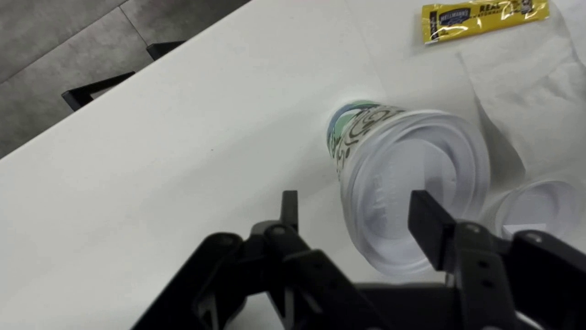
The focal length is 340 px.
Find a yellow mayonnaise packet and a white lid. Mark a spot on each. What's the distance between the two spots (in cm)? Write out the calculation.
Yellow mayonnaise packet: at (473, 17), depth ≈ 27.2 cm
White lid: at (426, 154), depth ≈ 20.0 cm
Difference in the image plane ≈ 13.1 cm
Depth difference = 27.2 - 20.0 = 7.2 cm
Distance = √(difference in the image plane² + depth difference²) = √(13.1² + 7.2²) = 14.9 cm
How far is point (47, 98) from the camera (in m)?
1.10
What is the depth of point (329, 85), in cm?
28.6
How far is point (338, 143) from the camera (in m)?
0.24
